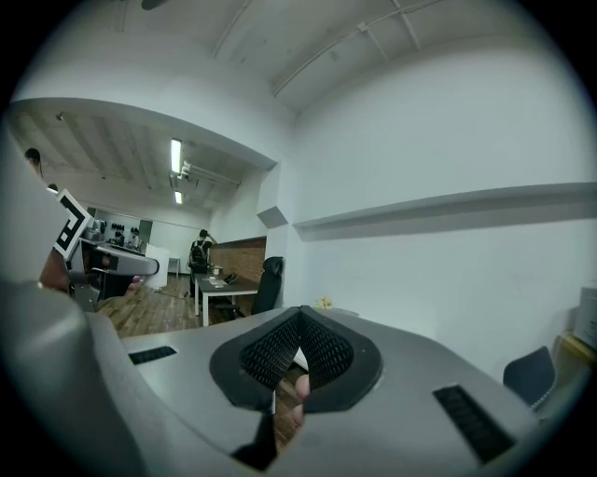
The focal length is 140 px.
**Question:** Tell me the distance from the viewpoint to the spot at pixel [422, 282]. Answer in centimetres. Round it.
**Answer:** about 63 centimetres

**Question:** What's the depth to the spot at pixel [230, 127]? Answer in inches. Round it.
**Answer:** about 40 inches

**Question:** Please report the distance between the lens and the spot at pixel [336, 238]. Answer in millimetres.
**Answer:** about 1102 millimetres

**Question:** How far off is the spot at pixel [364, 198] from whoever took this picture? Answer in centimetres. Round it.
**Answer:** about 81 centimetres

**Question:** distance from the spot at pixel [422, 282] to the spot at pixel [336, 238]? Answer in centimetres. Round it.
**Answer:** about 67 centimetres

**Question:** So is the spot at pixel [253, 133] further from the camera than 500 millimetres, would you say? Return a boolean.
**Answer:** true

